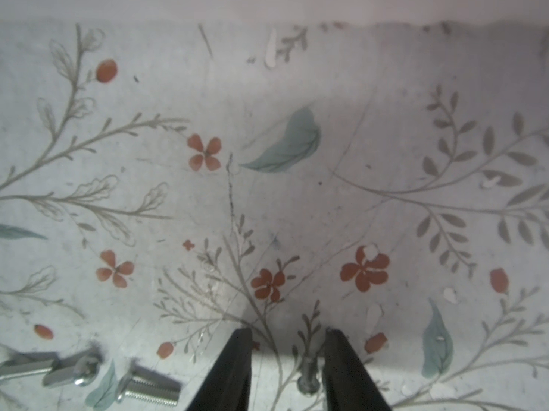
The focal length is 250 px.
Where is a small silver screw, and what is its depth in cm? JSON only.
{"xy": [137, 389], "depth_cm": 10.1}
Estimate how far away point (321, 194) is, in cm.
8.8
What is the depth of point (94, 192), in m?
0.090
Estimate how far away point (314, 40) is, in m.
0.079
